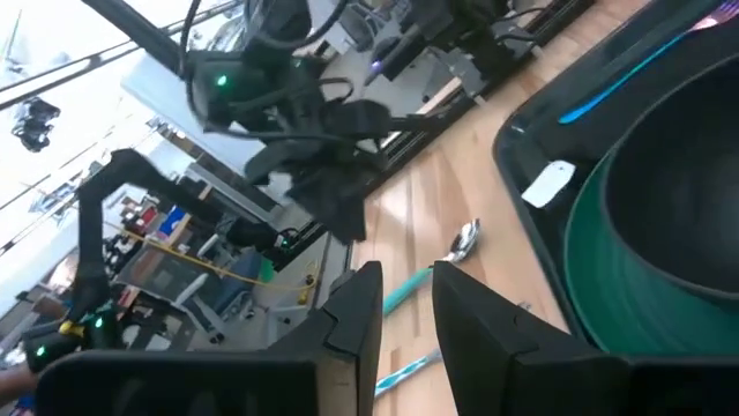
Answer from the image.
<question>Okay, the point at [612, 299] versus the point at [133, 78]: which one's closer to the camera?</question>
<answer>The point at [612, 299].</answer>
<question>distance the point at [604, 273] and the point at [133, 78]
[inches]</question>
<answer>Approx. 172.5 inches.</answer>
<question>Does the point at [44, 173] fall at a range of less than 300 inches from the camera? Reply YES or NO.</question>
<answer>YES.</answer>
<question>Which is closer: the point at [646, 274], the point at [540, 127]?</question>
<answer>The point at [646, 274].</answer>
<question>Distance of the point at [420, 80] from the lens, in inches?</question>
<answer>Approx. 130.2 inches.</answer>
